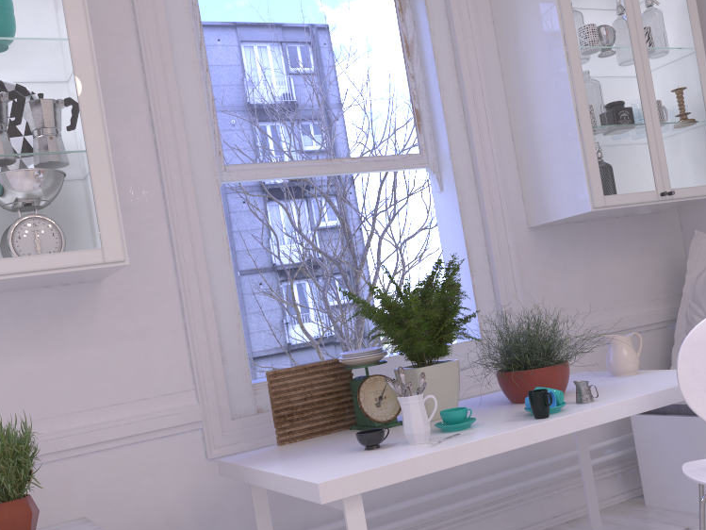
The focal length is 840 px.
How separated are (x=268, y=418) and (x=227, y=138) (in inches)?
41.5

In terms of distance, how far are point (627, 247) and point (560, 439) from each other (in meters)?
0.97

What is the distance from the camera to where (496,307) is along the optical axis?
3506 mm

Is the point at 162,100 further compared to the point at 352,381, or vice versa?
the point at 162,100

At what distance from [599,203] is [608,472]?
1.22m

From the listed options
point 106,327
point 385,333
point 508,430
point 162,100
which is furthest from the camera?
point 162,100

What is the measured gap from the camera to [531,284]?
3.56m

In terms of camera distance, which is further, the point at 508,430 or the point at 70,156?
the point at 70,156

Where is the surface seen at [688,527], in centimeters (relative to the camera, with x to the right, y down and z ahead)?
(125, 98, 306)

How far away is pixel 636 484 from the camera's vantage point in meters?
3.66

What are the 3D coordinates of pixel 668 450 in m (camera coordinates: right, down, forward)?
(1.27, 0.74, 3.29)

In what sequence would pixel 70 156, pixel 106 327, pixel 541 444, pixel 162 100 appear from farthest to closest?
pixel 541 444, pixel 162 100, pixel 106 327, pixel 70 156

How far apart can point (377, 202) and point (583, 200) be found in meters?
1.87

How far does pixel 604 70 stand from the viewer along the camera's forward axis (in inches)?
133

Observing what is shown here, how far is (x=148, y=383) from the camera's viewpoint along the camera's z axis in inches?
109

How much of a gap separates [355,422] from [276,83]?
4.51 ft

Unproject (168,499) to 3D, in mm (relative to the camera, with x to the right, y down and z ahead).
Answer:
(-610, 774, 2746)

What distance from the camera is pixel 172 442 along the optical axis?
2.78 m

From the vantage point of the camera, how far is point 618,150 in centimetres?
335

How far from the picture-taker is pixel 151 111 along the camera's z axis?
2.89 metres

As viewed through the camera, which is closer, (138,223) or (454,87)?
(138,223)

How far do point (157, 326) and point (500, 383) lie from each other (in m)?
1.15

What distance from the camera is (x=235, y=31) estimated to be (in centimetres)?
324
